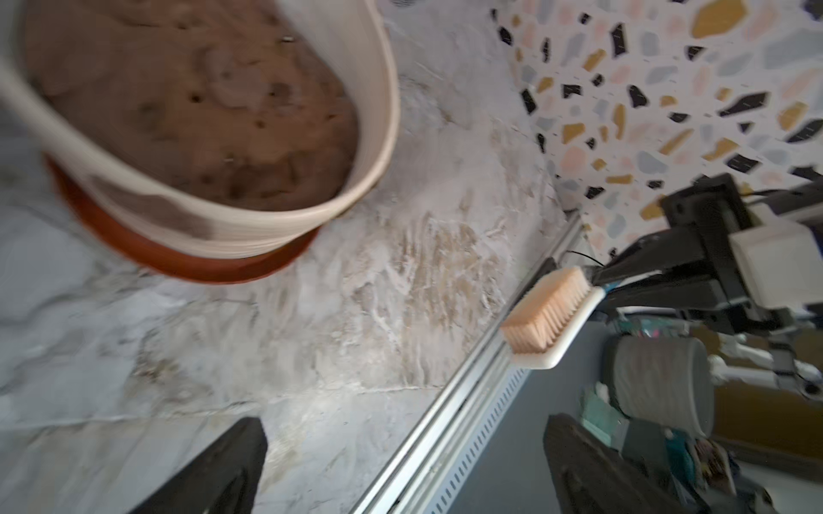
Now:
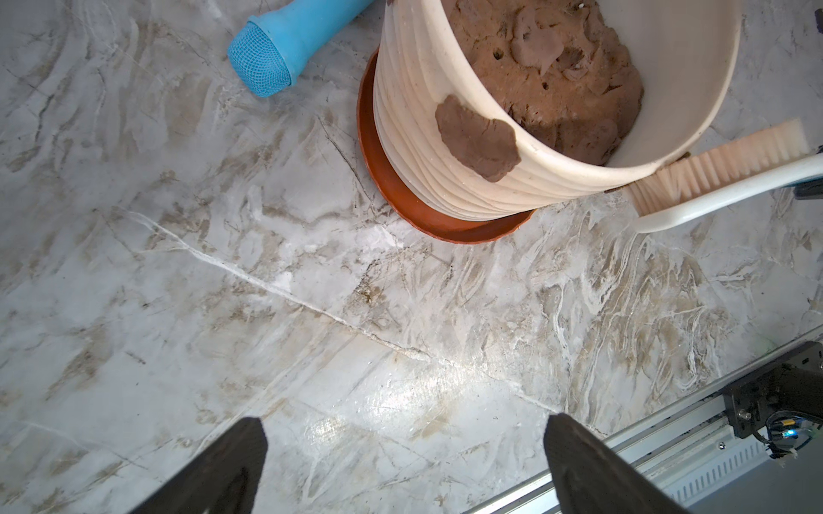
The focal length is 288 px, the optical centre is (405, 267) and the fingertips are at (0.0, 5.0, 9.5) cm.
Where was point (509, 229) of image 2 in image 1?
[303, 249]
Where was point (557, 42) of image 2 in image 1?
[262, 80]
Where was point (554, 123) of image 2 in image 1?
[283, 158]
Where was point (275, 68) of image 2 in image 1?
out of view
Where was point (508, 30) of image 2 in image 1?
[201, 70]
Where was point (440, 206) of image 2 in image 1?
[205, 254]
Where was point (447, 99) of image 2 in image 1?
[94, 178]
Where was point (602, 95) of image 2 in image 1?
[323, 125]
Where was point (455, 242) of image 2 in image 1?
[245, 281]
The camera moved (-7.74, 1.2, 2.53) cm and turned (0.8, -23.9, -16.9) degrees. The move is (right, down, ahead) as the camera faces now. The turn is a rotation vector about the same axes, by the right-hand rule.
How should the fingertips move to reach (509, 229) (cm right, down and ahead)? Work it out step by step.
Same point in image 1: (303, 249)
Lens distortion: small
With the camera's turn undone = (303, 249) rotated by (-0.8, 23.9, 16.9) degrees = (434, 244)
Parallax in x = 434 - 509 = -75 px
Pixels from centre = 434 - 405 = 29 px
Depth = (focal length * move right - pixels from centre * move ahead) / parallax = (288 * (-7.74) - 29 * 2.53) / (-75) = (-2229.12 - 73.37) / (-75) = -2302.49 / (-75) = 30.7 cm
Right of the camera ~ 11.1 cm
Down from the camera ~ -3.8 cm
From the fingertips = (right, down, depth) - fingertips = (11.1, -3.8, 30.7) - (0.0, 5.0, 9.5) = (11.1, -8.8, 21.2) cm
Between the fingers? no
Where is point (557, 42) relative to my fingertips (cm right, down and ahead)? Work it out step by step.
Same point in image 1: (262, 80)
Lens distortion: small
With the camera's turn undone = (262, 80) rotated by (-0.8, 23.9, 16.9) degrees = (445, 84)
Parallax in x = 445 - 557 = -112 px
Pixels from centre = 445 - 405 = 40 px
Depth = (focal length * move right - pixels from centre * move ahead) / parallax = (288 * (-7.74) - 40 * 2.53) / (-112) = (-2229.12 - 101.2) / (-112) = -2330.32 / (-112) = 20.8 cm
Right of the camera ~ 11.0 cm
Down from the camera ~ -15.3 cm
From the fingertips = (right, down, depth) - fingertips = (11.0, -15.3, 20.8) - (0.0, 5.0, 9.5) = (11.0, -20.3, 11.3) cm
Between the fingers? no
